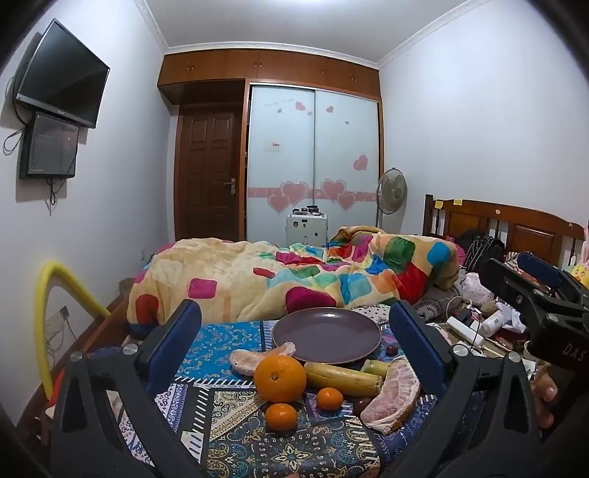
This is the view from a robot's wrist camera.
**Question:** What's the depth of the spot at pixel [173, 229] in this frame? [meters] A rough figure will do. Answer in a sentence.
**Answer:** Its depth is about 2.6 meters.

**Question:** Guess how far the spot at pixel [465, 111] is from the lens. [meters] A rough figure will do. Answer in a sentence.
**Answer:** It's roughly 1.1 meters from the lens.

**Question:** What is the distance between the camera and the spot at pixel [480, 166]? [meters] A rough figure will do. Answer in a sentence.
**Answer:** I'd estimate 1.1 meters.

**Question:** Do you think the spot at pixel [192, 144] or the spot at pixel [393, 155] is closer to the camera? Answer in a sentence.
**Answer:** The spot at pixel [393, 155] is the nearer one.

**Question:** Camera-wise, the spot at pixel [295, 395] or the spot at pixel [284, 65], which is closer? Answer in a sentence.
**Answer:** It looks like the spot at pixel [295, 395] is nearer.

